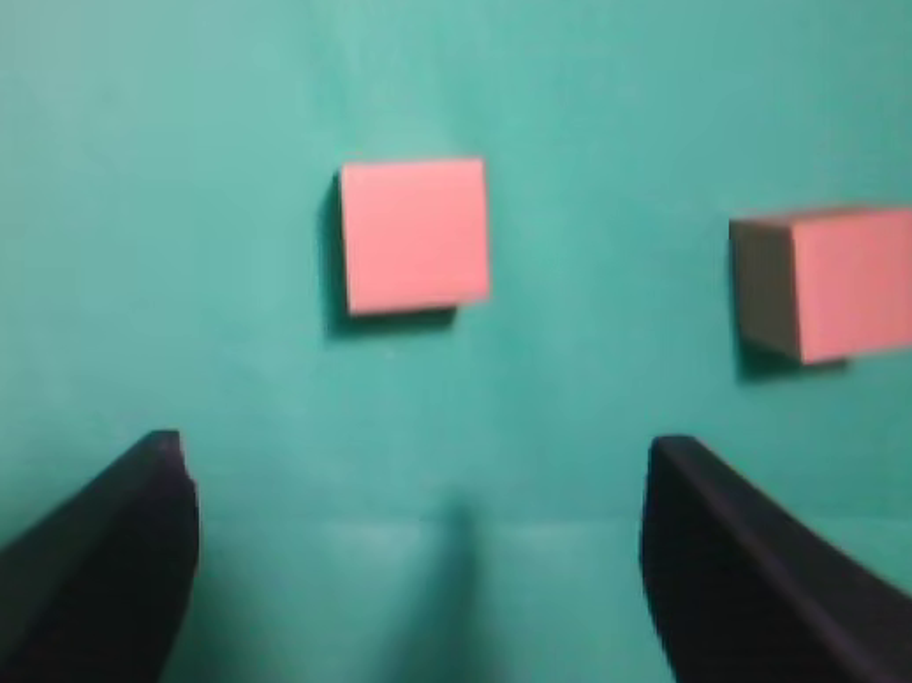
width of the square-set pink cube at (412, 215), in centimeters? 3.1
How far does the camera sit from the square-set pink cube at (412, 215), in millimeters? 183
